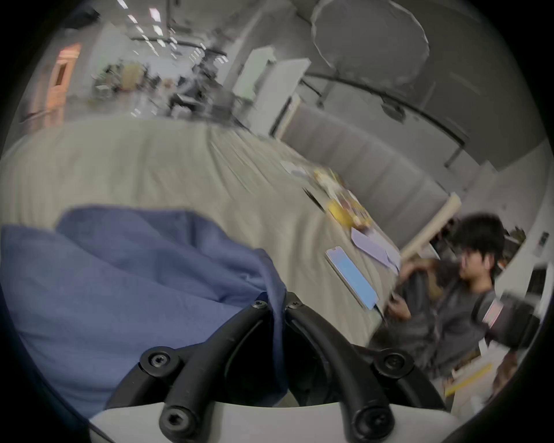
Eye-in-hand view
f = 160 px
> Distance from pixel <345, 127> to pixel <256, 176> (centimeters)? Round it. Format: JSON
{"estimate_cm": 64}
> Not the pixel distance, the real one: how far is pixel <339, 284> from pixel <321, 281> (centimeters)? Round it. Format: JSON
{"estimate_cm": 5}
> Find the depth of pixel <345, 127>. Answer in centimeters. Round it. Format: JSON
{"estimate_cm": 73}
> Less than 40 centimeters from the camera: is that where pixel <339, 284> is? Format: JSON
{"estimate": true}
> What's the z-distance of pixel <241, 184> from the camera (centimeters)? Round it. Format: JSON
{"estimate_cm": 37}
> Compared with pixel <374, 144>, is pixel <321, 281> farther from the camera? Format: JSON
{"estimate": false}
